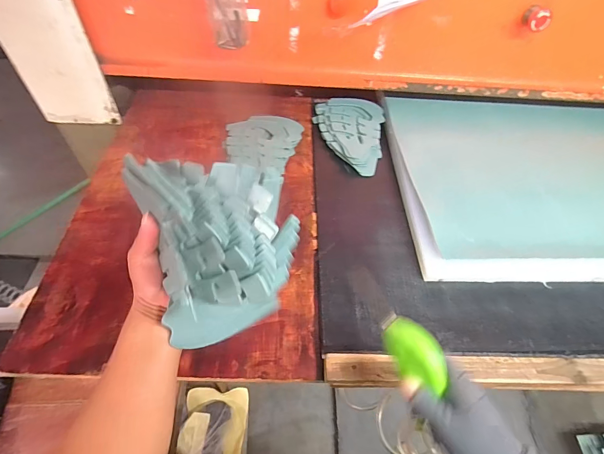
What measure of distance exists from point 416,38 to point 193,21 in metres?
0.43

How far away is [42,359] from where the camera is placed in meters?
0.44

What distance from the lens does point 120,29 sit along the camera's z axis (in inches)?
25.02

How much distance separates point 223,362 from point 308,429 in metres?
0.93

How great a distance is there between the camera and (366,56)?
2.244 feet

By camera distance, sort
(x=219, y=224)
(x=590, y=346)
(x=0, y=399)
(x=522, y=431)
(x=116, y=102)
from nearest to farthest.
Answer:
(x=219, y=224), (x=590, y=346), (x=0, y=399), (x=116, y=102), (x=522, y=431)

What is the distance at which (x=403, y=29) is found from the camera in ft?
2.13

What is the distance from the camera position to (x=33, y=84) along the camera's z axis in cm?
70.8

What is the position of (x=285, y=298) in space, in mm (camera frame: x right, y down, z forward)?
(-25, 109, 517)

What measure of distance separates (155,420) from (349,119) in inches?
25.04

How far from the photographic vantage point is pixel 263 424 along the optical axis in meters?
1.22

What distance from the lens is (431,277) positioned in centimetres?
54.3

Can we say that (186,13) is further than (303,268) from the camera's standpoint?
Yes

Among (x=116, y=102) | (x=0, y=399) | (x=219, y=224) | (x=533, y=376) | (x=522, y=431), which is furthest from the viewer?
(x=522, y=431)

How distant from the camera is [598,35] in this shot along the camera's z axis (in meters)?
0.67

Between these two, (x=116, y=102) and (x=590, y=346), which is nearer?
(x=590, y=346)

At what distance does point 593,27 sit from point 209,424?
53.11 inches

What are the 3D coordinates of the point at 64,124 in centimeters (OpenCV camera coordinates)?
(-55.4, -24.0, 78.7)

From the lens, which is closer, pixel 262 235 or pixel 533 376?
pixel 262 235

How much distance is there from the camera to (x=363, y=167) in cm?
67.0

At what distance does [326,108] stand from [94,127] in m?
0.55

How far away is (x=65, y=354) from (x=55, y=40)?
0.57 metres

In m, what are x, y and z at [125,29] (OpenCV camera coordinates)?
(-0.331, -0.372, 0.636)
